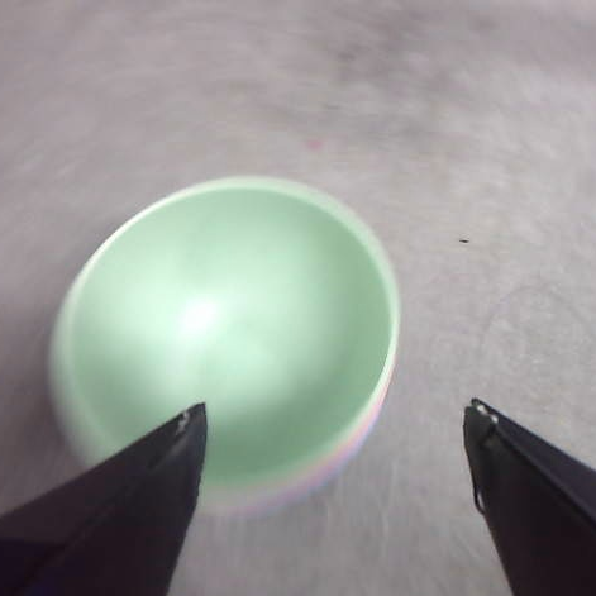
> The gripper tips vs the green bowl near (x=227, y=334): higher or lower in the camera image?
lower
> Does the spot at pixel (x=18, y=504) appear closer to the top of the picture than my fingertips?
no
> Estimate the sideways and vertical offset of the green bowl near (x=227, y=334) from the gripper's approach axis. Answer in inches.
left: 2.4 inches; down: 2.2 inches
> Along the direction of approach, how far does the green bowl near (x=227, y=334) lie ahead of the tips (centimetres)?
about 17.6 centimetres
